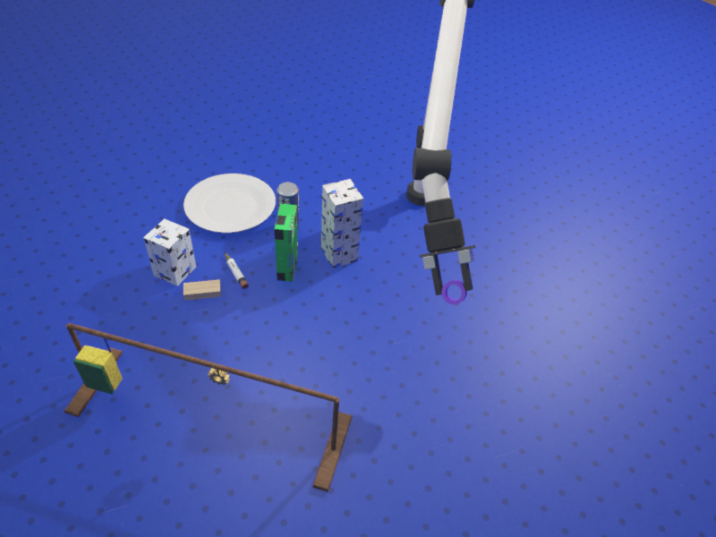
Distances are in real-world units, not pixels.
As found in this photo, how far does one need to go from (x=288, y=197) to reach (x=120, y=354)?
0.528 m

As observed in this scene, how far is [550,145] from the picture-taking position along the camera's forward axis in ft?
6.284

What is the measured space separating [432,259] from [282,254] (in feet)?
1.259

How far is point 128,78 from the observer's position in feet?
6.690

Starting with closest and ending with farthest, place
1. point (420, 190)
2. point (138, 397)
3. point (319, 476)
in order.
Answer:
1. point (319, 476)
2. point (138, 397)
3. point (420, 190)

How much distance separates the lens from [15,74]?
2.011 meters

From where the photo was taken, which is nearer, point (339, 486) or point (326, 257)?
point (339, 486)

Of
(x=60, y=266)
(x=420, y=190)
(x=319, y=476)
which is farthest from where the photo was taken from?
(x=420, y=190)

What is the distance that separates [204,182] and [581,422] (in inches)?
44.31

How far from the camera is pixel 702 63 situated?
7.795ft

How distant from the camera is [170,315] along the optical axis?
135.2cm

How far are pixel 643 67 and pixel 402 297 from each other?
1.591 metres

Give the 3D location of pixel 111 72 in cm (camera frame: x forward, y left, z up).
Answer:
(205.6, 84.8, 67.3)

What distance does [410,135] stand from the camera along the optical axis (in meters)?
1.905

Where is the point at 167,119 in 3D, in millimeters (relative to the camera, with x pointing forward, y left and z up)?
(1885, 599, 470)

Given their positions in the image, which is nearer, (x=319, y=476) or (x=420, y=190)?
(x=319, y=476)

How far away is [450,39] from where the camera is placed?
121.1cm

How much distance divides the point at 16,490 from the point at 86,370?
233 millimetres

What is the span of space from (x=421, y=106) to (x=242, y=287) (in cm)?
98.5

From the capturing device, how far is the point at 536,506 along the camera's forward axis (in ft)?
3.612

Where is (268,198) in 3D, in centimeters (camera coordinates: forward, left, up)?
(162.8, 24.5, 19.1)

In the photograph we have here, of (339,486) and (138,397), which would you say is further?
(138,397)

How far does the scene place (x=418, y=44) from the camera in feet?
7.689
